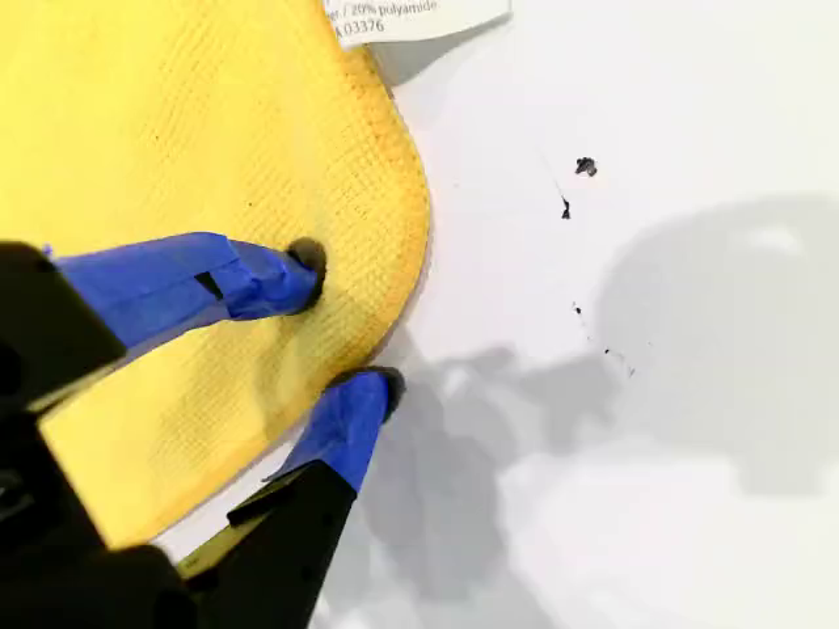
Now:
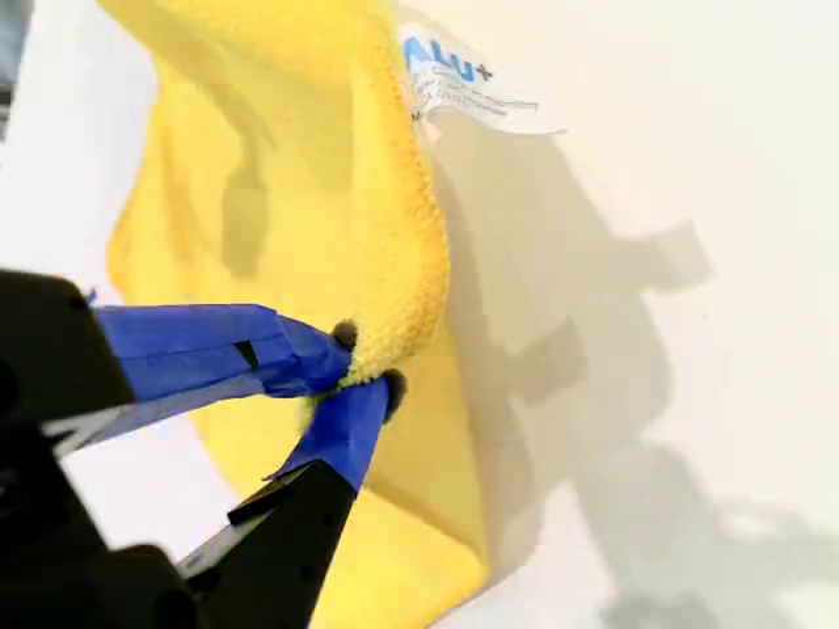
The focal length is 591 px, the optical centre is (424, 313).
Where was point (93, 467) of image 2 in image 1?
out of view
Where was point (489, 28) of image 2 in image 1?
out of view
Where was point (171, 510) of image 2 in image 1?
out of view
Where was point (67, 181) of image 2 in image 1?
out of view
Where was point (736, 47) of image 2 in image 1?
out of view
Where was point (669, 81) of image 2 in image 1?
out of view
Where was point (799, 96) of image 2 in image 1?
out of view
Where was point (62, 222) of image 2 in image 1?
out of view
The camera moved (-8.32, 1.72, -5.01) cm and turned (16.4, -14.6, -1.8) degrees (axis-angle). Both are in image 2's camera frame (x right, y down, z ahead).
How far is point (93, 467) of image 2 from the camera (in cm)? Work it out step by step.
In image 1: out of view, so can't triangulate
Estimated depth ~ 45.5 cm
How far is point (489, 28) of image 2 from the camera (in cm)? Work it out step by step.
In image 1: out of view, so can't triangulate
Estimated depth ~ 22.7 cm
